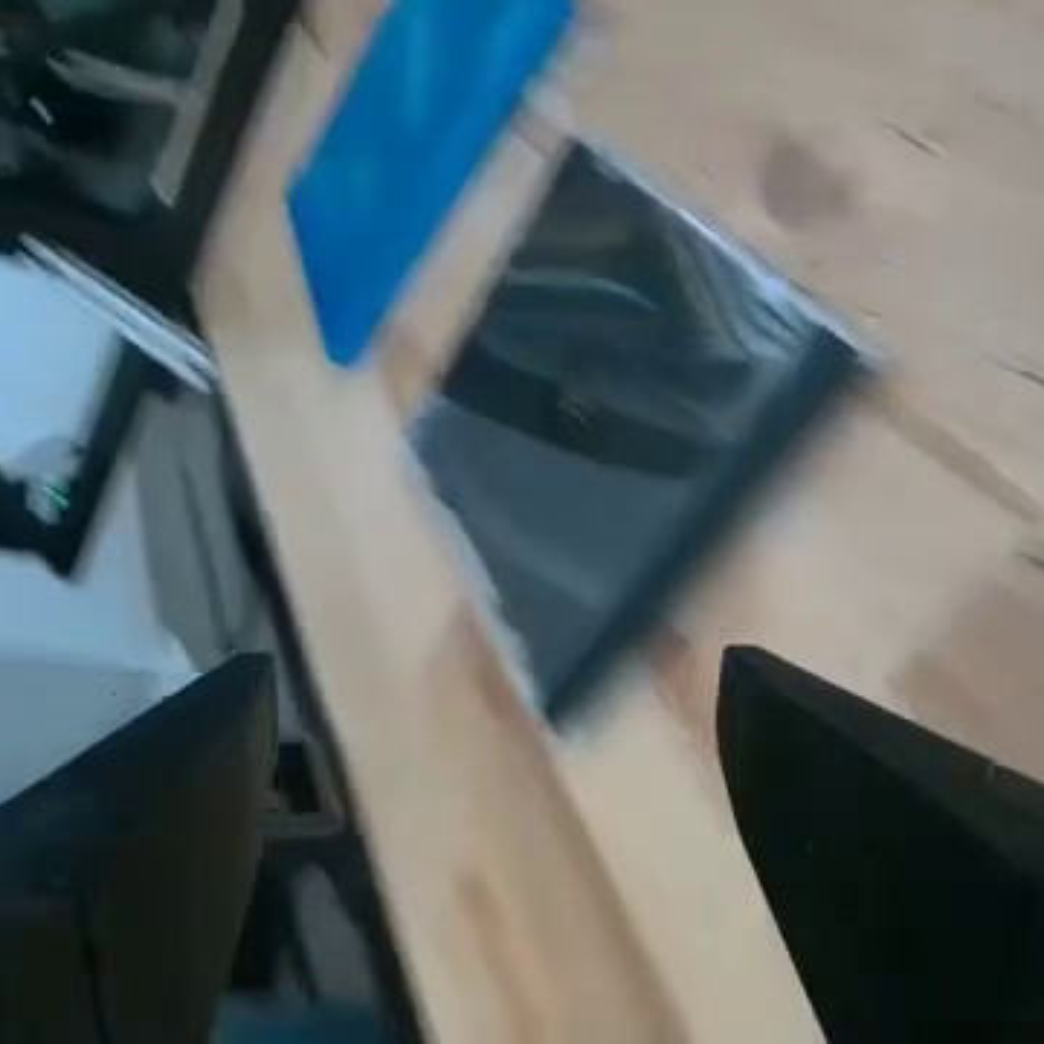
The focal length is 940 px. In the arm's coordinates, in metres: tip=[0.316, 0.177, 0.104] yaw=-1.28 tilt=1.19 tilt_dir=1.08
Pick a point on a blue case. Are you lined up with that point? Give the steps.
Blue case: at (456, 56)
Where the gripper would land if it went straight down: (1042, 740)
Error right in the image ≈ -0.147 m
Error up in the image ≈ 0.277 m
Image right, in the arm's axes = (cos(yaw), sin(yaw)) = (cos(-1.28), sin(-1.28)) = (0.287, -0.958)
Image up, in the arm's axes = (-sin(yaw), cos(yaw)) = (0.958, 0.287)
Move = error right × image right + error up × image up = -0.147 × (0.287, -0.958) + 0.277 × (0.958, 0.287) = (0.223, 0.220) m
Target = tip + move = (0.316, 0.177) + (0.223, 0.220) = (0.539, 0.397) m
Distance to move = √(0.223² + 0.220²) = 0.313 m
Lined up (within 0.02 m)? 0.313 ≥ 0.02, so no
